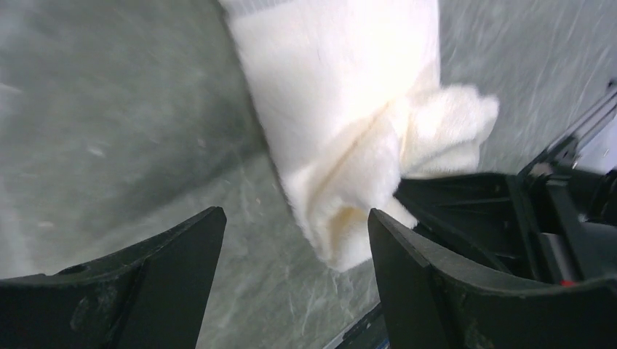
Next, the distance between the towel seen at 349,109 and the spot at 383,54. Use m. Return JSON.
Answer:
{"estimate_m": 0.043}
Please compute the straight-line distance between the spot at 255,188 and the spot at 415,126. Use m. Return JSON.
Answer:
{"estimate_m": 0.115}
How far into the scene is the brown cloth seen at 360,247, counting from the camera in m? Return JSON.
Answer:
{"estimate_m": null}
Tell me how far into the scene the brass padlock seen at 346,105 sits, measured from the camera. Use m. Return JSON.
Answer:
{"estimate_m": null}
